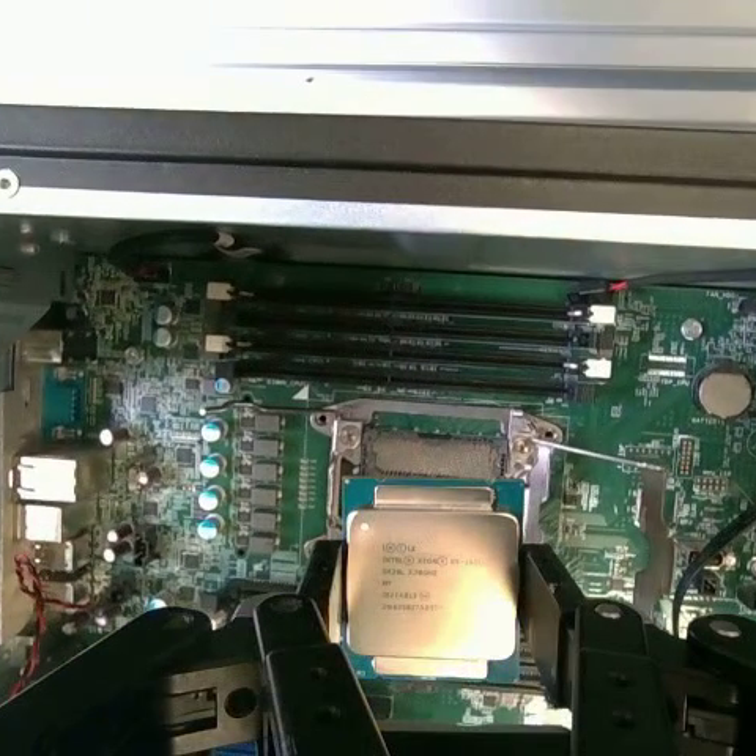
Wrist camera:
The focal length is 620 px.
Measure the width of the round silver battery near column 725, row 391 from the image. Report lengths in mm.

22 millimeters

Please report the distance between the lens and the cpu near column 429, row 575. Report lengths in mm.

140 millimeters

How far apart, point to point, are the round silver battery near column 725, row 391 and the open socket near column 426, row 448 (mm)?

122 millimeters

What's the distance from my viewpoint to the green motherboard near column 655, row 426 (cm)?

25.4 centimeters

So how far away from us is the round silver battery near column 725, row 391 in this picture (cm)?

24.6 centimeters

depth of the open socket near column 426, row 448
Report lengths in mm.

255 millimeters

